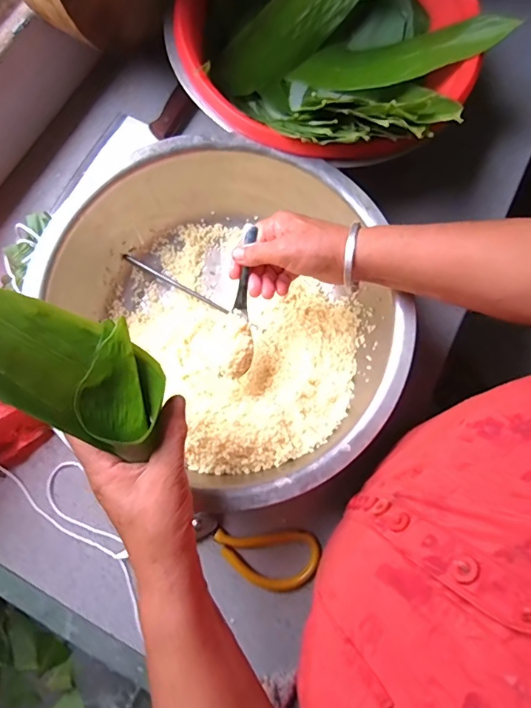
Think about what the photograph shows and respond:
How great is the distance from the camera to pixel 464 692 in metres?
0.20

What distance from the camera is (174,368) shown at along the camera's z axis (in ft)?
1.62

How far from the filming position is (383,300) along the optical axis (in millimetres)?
467

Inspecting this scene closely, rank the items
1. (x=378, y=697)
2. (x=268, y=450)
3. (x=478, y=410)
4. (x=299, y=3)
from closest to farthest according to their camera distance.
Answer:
1. (x=378, y=697)
2. (x=478, y=410)
3. (x=268, y=450)
4. (x=299, y=3)

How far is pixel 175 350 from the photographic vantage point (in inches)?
19.86

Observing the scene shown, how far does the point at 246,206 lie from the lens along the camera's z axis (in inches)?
21.09

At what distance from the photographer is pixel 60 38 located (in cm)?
46.9

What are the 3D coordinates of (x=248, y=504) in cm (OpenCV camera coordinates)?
(-1.5, 12.5, 39.9)

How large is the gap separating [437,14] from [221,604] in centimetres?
70.8

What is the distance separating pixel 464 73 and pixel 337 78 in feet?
0.50

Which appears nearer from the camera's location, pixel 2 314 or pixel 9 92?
pixel 2 314

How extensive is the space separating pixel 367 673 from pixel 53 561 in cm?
37.6

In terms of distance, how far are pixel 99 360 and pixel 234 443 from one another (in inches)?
6.26

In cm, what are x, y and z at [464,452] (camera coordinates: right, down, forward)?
(11.1, 5.4, 26.8)

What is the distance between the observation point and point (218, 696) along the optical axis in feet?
0.99

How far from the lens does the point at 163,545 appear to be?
31.0 centimetres

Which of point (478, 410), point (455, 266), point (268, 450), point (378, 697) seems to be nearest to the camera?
point (378, 697)

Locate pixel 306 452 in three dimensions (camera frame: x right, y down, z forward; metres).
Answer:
(0.037, 0.089, 0.440)

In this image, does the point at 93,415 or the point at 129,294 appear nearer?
the point at 93,415

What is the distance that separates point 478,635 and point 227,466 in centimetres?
26.6

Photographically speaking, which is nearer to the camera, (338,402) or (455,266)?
(455,266)

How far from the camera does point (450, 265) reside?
0.36 metres

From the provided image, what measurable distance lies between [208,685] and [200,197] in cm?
45.1
